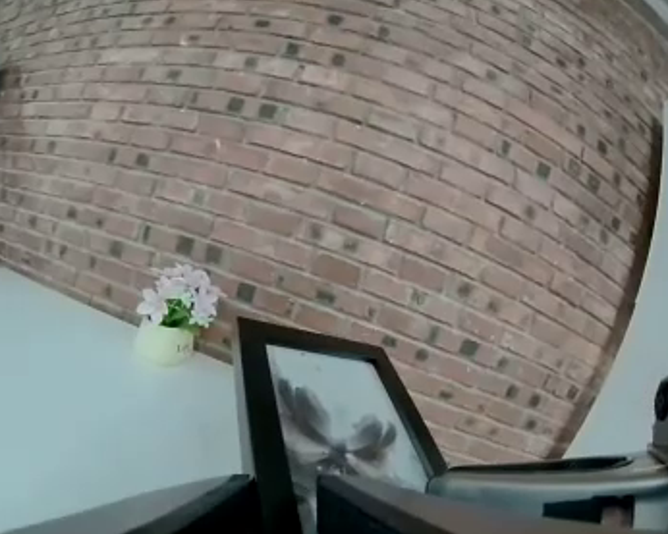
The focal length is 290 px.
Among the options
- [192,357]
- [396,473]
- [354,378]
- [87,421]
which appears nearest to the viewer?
[396,473]

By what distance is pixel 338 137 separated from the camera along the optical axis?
2.119 ft

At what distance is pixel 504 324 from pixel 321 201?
508 mm

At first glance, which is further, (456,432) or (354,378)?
(456,432)

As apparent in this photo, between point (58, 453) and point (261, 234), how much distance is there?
1.783 ft

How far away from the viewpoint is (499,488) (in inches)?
3.37

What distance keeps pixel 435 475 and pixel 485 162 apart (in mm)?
702

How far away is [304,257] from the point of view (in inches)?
25.23

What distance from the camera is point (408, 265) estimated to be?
2.131ft

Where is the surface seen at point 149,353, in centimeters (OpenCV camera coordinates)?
(-34.8, 15.4, 46.4)

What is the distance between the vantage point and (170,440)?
0.29 metres

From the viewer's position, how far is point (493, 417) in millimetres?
655

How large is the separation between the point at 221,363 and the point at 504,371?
26.89 inches

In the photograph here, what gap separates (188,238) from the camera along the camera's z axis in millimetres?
631

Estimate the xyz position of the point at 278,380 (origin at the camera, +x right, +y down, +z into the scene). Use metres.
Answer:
(-0.025, 0.053, 0.127)

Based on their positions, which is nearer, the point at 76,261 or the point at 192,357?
the point at 192,357

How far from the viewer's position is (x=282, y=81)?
2.111 feet

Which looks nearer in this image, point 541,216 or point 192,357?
point 192,357

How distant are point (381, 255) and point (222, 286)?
358 millimetres

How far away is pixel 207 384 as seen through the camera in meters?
0.48

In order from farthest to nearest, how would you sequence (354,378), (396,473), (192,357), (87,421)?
(192,357)
(87,421)
(354,378)
(396,473)

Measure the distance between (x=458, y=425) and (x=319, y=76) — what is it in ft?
2.92

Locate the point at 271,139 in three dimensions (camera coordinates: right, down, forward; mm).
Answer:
(-131, -288, 641)
